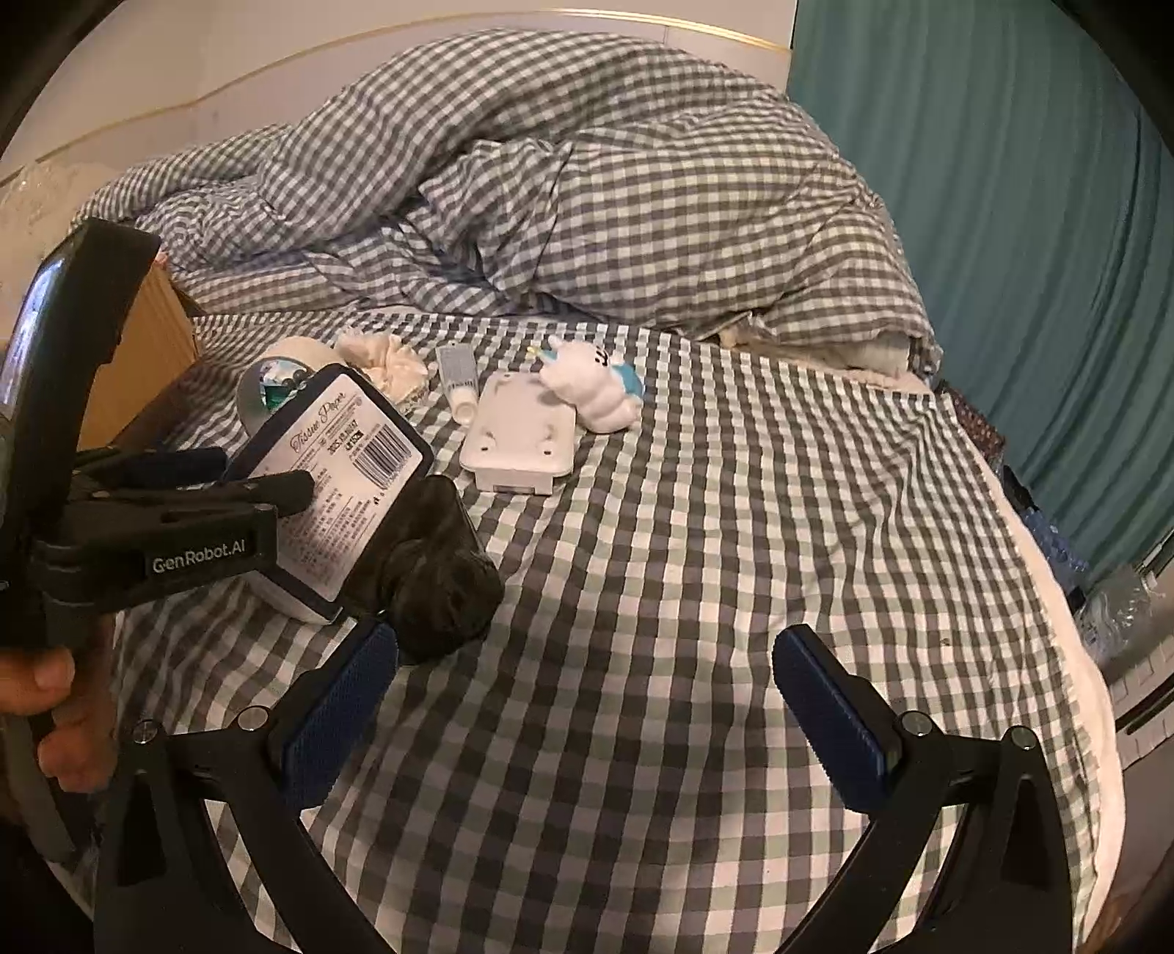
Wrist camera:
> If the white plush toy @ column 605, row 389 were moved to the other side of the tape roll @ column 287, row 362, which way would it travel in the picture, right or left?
Left.
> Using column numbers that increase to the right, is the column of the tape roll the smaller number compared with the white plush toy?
Yes.
